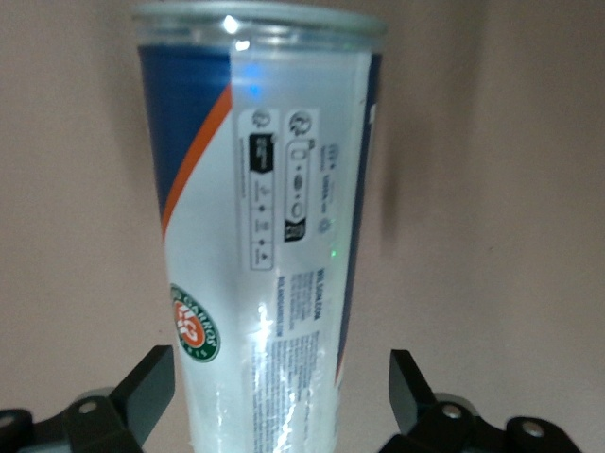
Quick sanity check: is the can @ (261, 89) closer than 30 cm to the end effector tips? Return JSON. -> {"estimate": true}
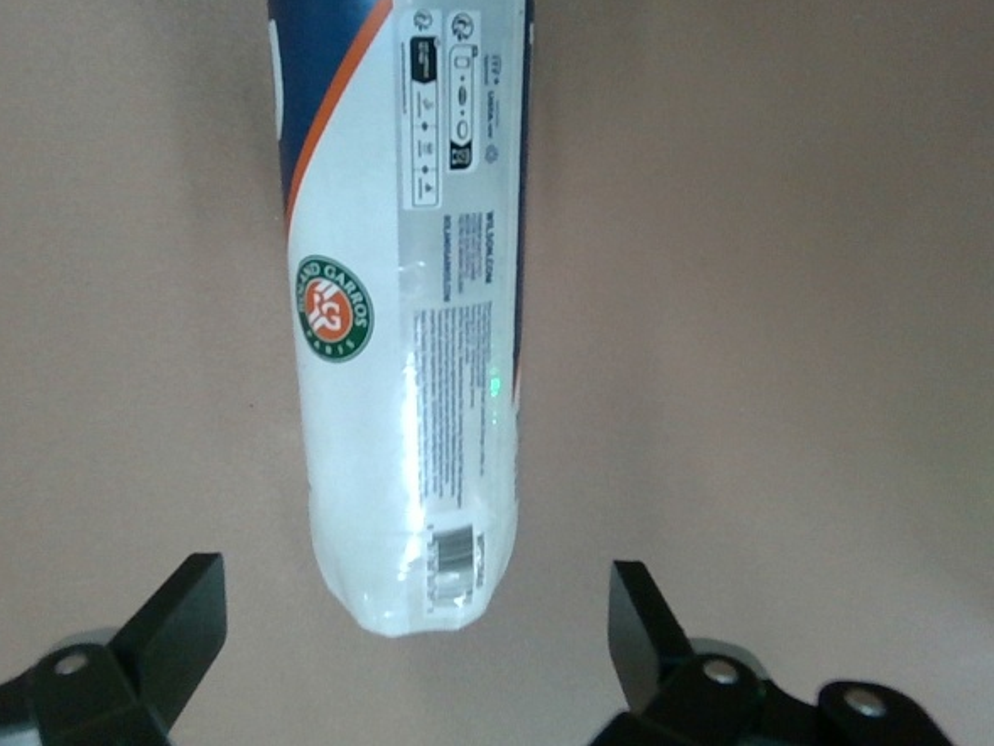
Quick sanity check: is the can @ (404, 36) closer than 30 cm to the end effector tips? Return JSON. -> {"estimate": true}
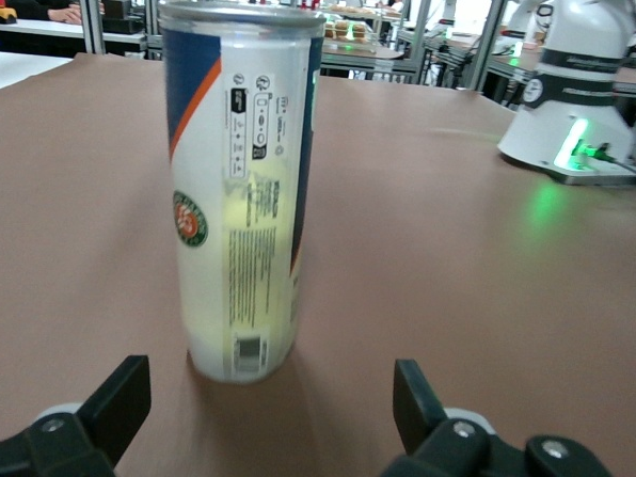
Quick sanity check: is the can @ (241, 63) closer than 30 cm to the end effector tips? Return JSON. -> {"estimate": true}
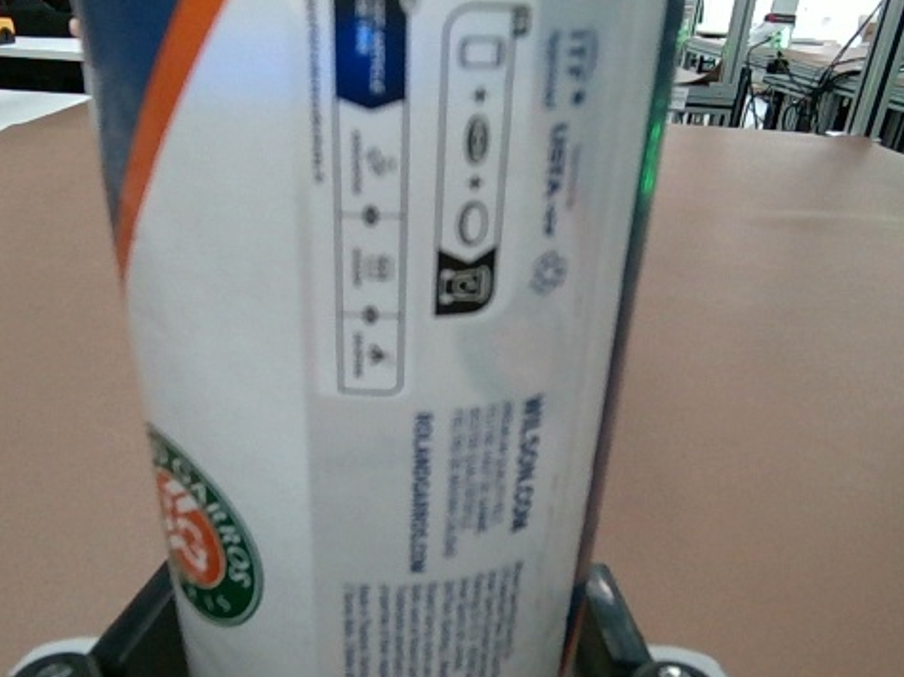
Quick sanity check: is the can @ (382, 88) closer than 7 cm to the end effector tips? Return JSON. -> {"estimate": false}
